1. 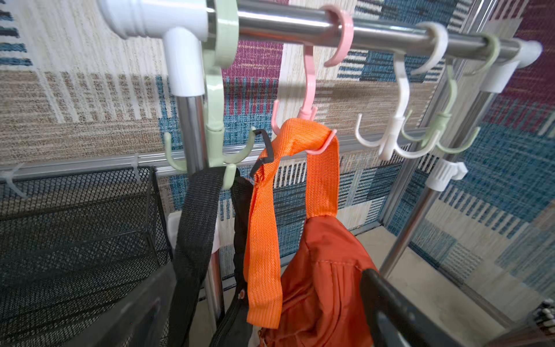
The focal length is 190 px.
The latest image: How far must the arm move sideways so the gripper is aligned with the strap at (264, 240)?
Maybe 0.003 m to the left.

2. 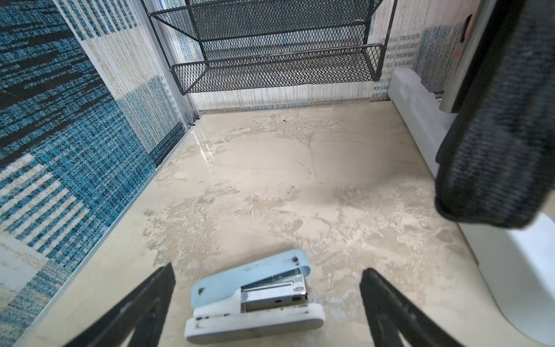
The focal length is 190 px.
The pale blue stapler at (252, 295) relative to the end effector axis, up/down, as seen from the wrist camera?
Go 0.067 m down.

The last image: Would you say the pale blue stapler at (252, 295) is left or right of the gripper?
I'd say left.

